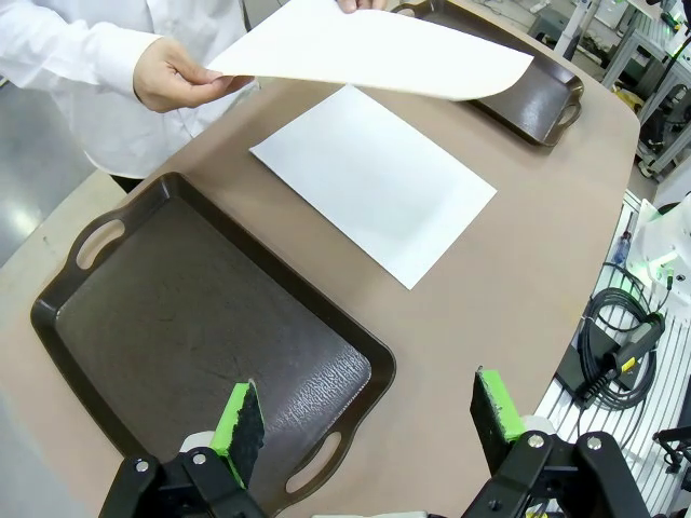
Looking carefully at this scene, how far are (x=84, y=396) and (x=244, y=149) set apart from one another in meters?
0.392

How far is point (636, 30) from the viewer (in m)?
1.273

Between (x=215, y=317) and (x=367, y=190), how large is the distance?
256 millimetres

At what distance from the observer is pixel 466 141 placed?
571 mm

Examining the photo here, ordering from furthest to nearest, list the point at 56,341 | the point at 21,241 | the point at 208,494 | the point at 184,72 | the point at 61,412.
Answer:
1. the point at 21,241
2. the point at 56,341
3. the point at 61,412
4. the point at 184,72
5. the point at 208,494

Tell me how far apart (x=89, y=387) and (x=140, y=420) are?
7.8 cm

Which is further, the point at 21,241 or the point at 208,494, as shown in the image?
the point at 21,241

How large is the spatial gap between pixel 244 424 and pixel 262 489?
1.023ft

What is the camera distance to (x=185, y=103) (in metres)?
0.343

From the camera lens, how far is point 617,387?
55.1cm

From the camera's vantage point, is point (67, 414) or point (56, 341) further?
point (56, 341)

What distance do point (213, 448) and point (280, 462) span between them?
0.319 metres

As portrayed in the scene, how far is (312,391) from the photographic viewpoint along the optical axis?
40.5cm

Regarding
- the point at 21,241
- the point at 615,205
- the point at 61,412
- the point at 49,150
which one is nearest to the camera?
the point at 61,412

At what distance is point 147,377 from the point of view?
15.46 inches

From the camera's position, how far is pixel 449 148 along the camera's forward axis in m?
0.562

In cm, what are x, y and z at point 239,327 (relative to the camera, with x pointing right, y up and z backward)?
(-11.9, -7.3, -42.6)

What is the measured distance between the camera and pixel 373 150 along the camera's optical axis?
54.7 centimetres

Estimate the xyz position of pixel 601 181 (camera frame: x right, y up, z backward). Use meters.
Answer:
(0.453, 0.142, -0.572)

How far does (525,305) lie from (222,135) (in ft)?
1.601

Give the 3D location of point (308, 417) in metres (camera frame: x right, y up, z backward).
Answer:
(-0.038, -0.165, -0.393)

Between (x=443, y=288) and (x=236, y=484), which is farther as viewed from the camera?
(x=443, y=288)

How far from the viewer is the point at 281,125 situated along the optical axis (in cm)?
55.5
